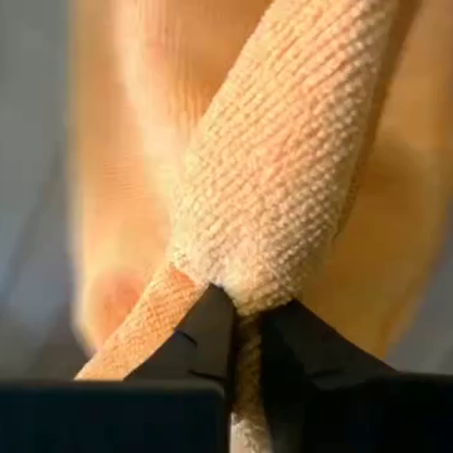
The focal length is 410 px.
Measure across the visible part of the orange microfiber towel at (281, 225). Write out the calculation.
Actual span ≈ 15.2 cm
Edge pixels: (73, 225), (442, 225)
Span in the image = 442 - 73 = 369 px
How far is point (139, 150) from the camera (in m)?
0.152
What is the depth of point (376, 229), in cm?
14.8
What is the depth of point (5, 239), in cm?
18.5
